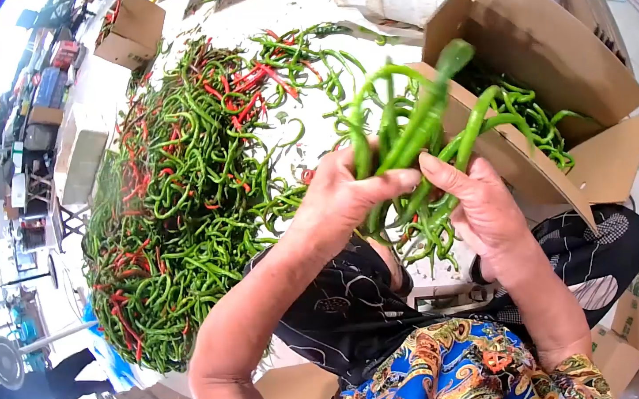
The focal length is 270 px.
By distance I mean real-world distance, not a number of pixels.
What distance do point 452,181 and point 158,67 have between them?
1324 millimetres

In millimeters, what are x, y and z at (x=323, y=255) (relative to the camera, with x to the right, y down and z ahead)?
(3, 50, 240)

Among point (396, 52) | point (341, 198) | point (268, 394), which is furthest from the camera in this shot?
point (396, 52)

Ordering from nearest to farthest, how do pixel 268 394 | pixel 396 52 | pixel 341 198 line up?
pixel 341 198
pixel 268 394
pixel 396 52

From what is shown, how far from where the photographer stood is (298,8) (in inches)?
29.91

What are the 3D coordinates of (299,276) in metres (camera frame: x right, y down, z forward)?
(-0.020, 0.071, 0.245)

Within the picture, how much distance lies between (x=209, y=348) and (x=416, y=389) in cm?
22.4

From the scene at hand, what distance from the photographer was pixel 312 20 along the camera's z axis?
0.746 m

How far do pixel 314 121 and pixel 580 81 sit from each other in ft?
2.154

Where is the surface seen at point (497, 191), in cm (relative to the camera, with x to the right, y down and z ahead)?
(14.9, -1.0, 19.2)

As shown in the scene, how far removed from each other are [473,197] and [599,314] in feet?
1.082

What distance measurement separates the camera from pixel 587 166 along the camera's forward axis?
0.309 metres

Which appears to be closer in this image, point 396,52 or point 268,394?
point 268,394

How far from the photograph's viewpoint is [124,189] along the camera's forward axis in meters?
0.761

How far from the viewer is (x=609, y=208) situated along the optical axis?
227 millimetres

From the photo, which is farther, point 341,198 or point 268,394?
point 268,394

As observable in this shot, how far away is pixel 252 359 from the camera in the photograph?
0.821 ft

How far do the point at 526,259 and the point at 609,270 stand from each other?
18.4cm

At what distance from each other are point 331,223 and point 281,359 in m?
0.796

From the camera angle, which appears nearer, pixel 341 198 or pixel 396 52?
pixel 341 198

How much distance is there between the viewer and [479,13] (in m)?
0.341

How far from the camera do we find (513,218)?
0.188 meters

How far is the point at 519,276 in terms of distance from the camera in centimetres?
20.5
